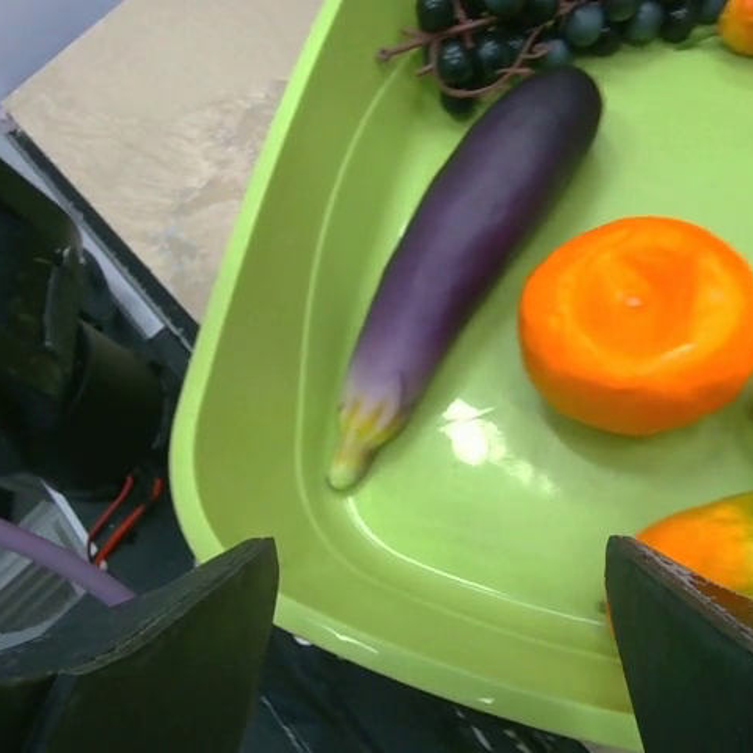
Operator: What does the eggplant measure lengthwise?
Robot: 0.183 m.
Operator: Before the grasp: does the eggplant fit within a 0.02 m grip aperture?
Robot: No.
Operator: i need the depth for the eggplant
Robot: 0.283 m.
